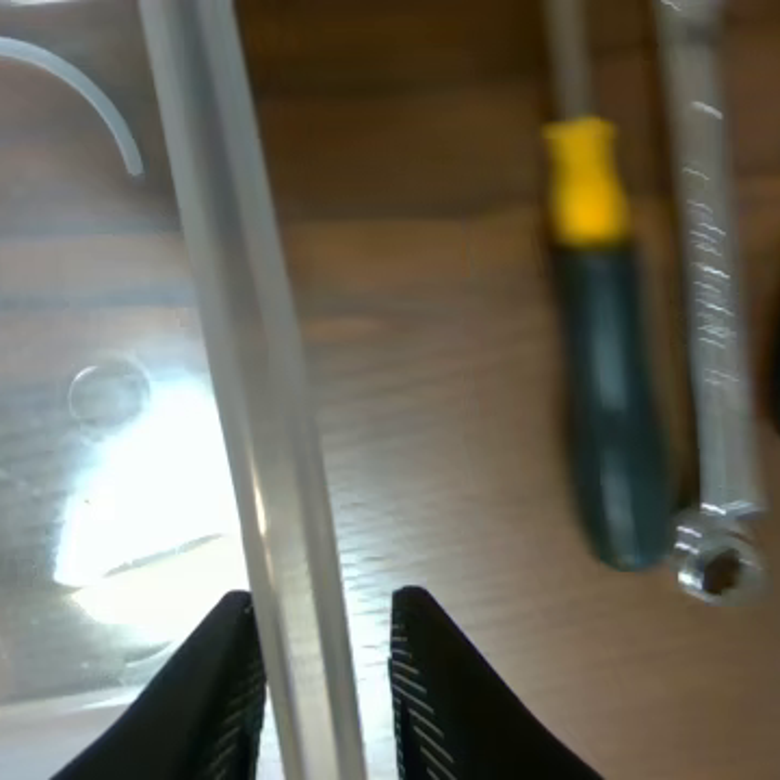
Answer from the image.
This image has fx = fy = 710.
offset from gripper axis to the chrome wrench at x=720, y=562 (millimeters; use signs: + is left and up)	(-102, -43)
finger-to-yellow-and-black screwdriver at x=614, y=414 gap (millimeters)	87
